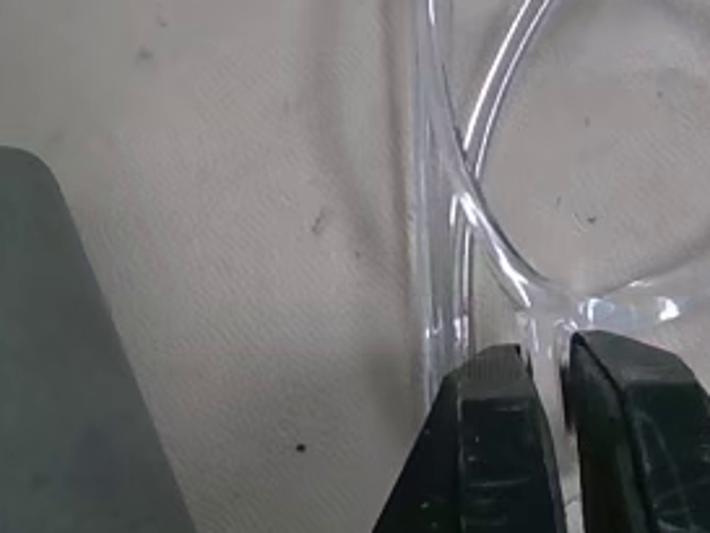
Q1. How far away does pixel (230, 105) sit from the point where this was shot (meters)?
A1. approximately 0.136 meters

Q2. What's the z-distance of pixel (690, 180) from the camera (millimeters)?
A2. approximately 128 millimeters

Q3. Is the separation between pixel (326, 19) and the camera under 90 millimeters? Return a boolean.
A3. false

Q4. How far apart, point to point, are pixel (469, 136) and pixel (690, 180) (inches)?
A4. approximately 1.1 inches

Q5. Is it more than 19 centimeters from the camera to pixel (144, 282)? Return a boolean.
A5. false

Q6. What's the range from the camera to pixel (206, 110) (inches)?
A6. approximately 5.4 inches

